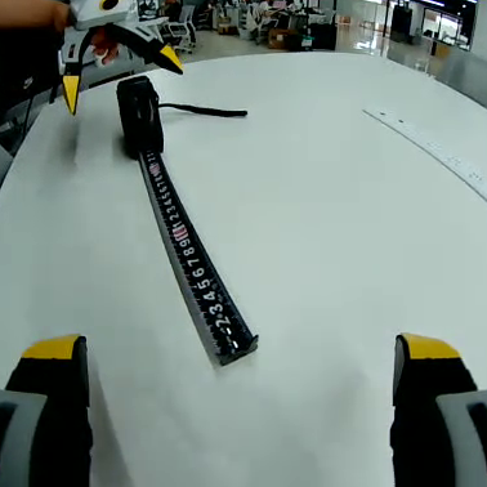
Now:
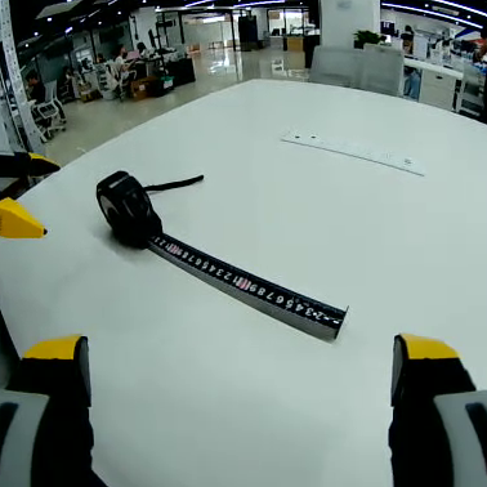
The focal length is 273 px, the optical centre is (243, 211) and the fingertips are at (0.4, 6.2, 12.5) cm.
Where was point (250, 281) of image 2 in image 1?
[188, 234]
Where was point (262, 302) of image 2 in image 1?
[180, 265]
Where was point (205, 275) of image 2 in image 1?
[157, 205]
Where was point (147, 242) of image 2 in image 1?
[138, 154]
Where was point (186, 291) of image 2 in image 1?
[132, 216]
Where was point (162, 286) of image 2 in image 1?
[119, 200]
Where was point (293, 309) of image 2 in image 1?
[201, 295]
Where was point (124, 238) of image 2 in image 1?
[127, 145]
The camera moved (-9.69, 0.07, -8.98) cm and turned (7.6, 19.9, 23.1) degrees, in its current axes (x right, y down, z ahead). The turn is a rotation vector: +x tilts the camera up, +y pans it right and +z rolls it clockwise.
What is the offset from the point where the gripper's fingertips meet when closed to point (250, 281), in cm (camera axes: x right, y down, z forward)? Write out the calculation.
Match in image 1: (188, 234)
Lens distortion: small
Without the rotation = (188, 234) rotated by (-7.6, -19.9, -23.1) degrees = (102, 321)
Disparity in x = 102 - 250 = -148 px
Pixels from centre = 102 - 243 = -141 px
Depth = (focal length * move right - pixels from centre * move ahead) / disparity = (273 * (-9.69) - (-141) * (-8.98)) / (-148) = (-2645.37 - 1266.18) / (-148) = -3911.55 / (-148) = 26.4 cm
Right of the camera = (x - centre x) * depth / focal length = (250 - 243) * 26.4 / 273 = 0.7 cm
Down from the camera = (y - centre y) * depth / focal length = (281 - 211) * 26.4 / 273 = 6.8 cm
Offset = (right, down, depth) - fingertips = (0.7, 6.8, 26.4) - (0.4, 6.2, 12.5) = (0.3, 0.6, 13.9) cm
Between the fingers? no
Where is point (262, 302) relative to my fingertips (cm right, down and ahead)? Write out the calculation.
Match in image 1: (180, 265)
Lens distortion: small
Without the rotation = (180, 265) rotated by (-7.6, -19.9, -23.1) degrees = (105, 360)
Disparity in x = 105 - 262 = -157 px
Pixels from centre = 105 - 243 = -138 px
Depth = (focal length * move right - pixels from centre * move ahead) / disparity = (273 * (-9.69) - (-138) * (-8.98)) / (-157) = (-2645.37 - 1239.24) / (-157) = -3884.61 / (-157) = 24.7 cm
Right of the camera: about 1.8 cm
Down from the camera: about 8.5 cm
Offset = (right, down, depth) - fingertips = (1.8, 8.5, 24.7) - (0.4, 6.2, 12.5) = (1.4, 2.3, 12.2) cm
Between the fingers? no
